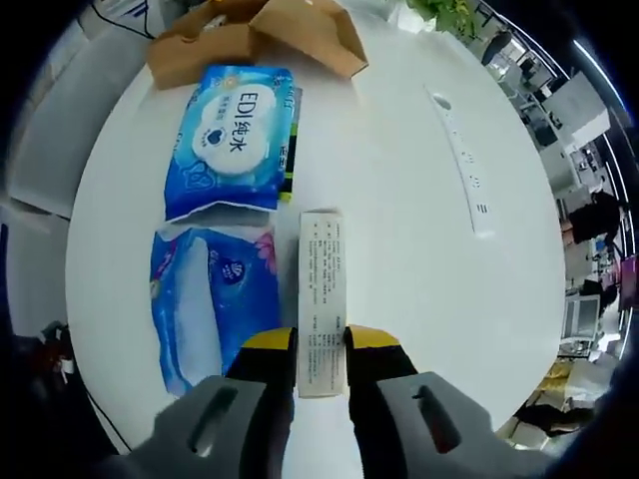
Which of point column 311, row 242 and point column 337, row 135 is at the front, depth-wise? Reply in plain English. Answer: That's point column 311, row 242.
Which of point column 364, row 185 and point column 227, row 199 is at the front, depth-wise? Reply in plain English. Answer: That's point column 227, row 199.
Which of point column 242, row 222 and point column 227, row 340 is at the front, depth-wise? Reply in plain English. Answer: That's point column 227, row 340.
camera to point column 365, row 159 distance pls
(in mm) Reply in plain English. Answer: Point column 365, row 159 sits about 217 mm away.
